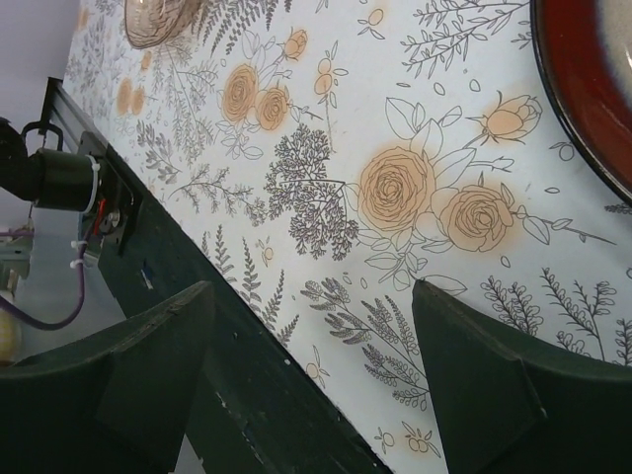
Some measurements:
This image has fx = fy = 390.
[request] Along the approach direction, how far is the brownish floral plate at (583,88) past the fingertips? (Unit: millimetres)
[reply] 28mm
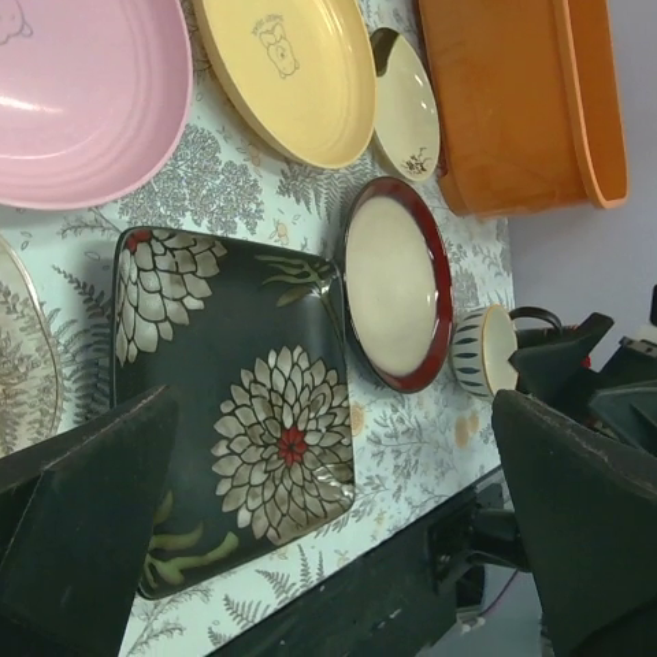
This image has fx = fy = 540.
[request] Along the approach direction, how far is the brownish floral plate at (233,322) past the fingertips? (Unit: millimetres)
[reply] 144mm
